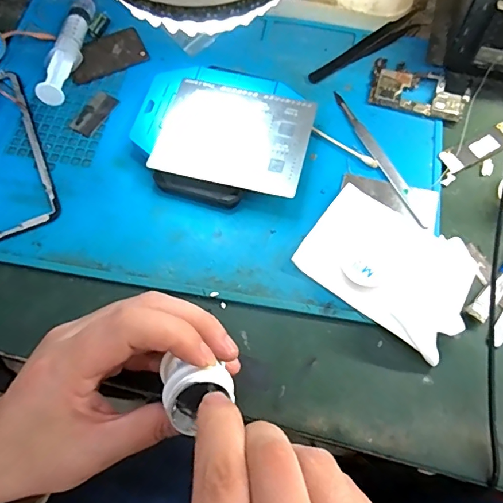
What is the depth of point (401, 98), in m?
0.35
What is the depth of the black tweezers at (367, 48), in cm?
36.3
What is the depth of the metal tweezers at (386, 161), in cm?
32.9
